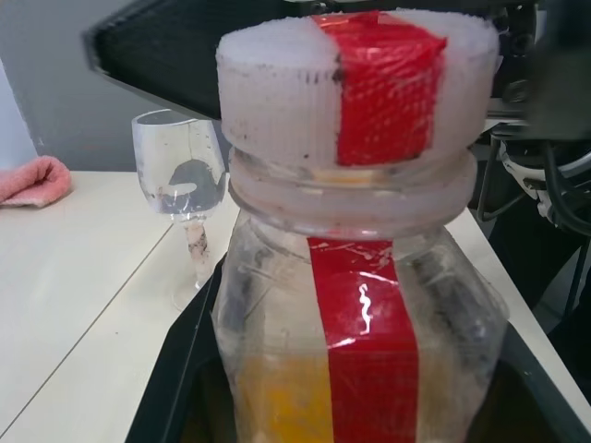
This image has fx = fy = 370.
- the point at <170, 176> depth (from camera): 27cm
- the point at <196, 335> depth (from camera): 6cm
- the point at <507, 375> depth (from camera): 6cm
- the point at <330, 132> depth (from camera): 6cm
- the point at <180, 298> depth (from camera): 35cm
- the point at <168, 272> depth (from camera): 38cm
